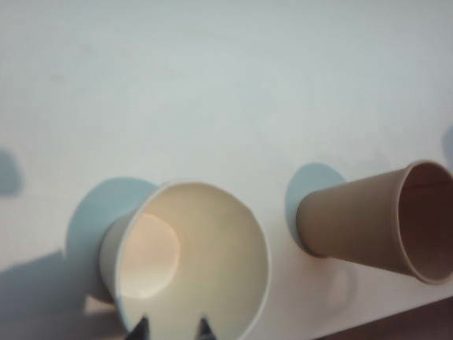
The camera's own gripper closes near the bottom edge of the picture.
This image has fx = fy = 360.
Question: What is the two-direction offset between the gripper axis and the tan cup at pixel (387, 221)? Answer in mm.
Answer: right: 108 millimeters, then down: 33 millimeters

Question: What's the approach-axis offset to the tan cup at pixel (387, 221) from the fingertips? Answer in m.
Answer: around 0.102 meters

